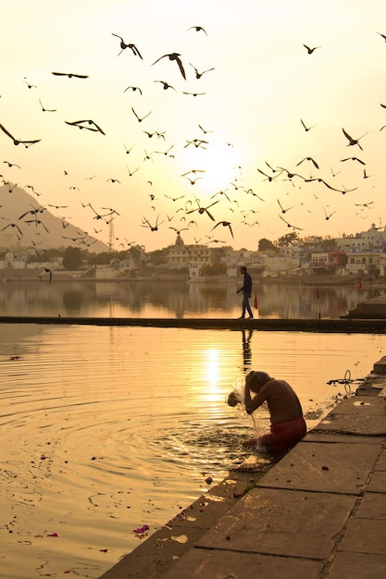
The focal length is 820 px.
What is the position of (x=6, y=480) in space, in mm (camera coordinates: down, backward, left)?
(1724, -7391, 1687)

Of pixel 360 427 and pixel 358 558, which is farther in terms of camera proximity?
pixel 360 427

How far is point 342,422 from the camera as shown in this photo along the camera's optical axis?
764 cm

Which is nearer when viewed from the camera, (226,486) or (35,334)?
(226,486)

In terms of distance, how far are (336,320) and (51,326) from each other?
9.15 m

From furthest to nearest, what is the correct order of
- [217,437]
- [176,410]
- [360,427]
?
[176,410] > [217,437] > [360,427]

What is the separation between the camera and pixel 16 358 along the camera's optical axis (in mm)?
16859

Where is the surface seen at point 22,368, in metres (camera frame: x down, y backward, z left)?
(1.48, -15.32, 3.18)

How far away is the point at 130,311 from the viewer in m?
46.7

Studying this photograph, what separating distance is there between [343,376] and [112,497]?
7.55 m

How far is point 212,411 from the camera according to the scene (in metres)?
10.4

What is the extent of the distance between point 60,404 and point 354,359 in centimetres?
680

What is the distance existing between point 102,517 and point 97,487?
80cm

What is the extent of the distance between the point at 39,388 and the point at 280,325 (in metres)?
10.7

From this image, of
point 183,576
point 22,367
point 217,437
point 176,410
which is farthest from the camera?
point 22,367

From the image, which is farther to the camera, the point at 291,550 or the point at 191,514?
the point at 191,514

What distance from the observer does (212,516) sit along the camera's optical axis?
5.57m

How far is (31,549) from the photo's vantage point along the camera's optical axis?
18.7 ft

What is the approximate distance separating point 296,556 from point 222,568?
40 centimetres

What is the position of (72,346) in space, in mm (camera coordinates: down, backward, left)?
(1348, -19406, 2850)

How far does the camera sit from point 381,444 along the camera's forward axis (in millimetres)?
6668

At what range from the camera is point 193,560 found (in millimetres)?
4156

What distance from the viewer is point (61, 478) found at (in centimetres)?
743
